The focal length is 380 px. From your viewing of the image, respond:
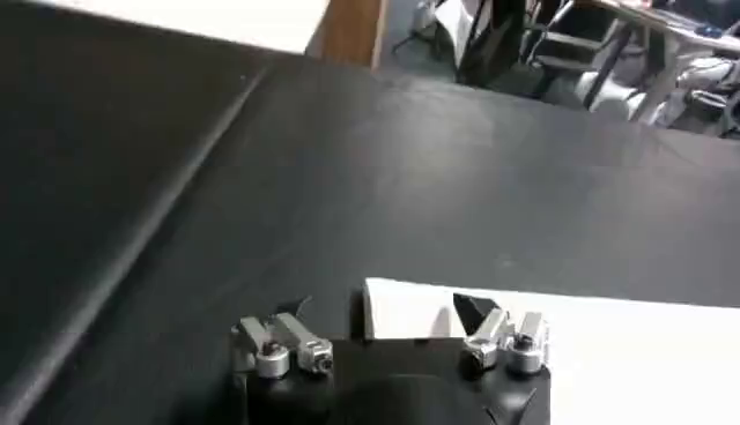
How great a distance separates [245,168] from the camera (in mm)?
327

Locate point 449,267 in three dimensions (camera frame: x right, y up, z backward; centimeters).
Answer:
(6.0, -4.0, -28.1)

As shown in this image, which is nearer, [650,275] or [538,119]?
[650,275]

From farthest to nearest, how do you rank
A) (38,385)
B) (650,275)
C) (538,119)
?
1. (538,119)
2. (650,275)
3. (38,385)

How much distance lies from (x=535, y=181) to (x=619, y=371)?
22.1 cm

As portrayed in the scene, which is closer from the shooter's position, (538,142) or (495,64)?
(538,142)

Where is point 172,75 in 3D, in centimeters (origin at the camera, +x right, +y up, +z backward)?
(-21.9, 15.5, -42.8)

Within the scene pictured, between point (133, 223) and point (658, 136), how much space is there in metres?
0.645

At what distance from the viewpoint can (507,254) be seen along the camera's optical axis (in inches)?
11.86

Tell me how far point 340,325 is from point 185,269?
0.104 m

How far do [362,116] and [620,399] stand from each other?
1.135 feet

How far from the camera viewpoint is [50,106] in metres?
0.342

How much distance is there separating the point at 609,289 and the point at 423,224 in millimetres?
150

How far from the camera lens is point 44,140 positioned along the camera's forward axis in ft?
1.001

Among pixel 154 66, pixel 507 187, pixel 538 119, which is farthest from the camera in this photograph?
pixel 538 119

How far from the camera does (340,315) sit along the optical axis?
9.17 inches

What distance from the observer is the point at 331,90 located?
1.553ft

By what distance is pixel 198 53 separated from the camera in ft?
1.592

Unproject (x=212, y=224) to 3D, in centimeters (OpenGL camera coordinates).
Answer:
(-11.1, -0.8, -27.2)

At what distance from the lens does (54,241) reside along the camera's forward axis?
23.5 centimetres

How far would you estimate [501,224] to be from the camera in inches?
12.99

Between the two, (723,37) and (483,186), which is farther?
(723,37)

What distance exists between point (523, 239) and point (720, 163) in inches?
15.53
